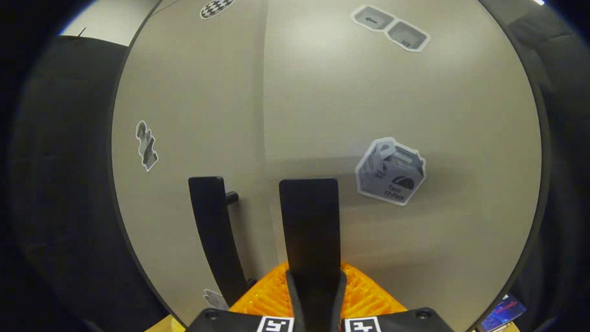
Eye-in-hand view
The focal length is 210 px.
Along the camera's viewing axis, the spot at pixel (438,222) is 116 mm out.
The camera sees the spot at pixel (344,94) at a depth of 127 mm.
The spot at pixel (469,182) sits 108 mm from the camera.
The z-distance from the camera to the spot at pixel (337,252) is 104 mm.
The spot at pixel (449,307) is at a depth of 111 mm.
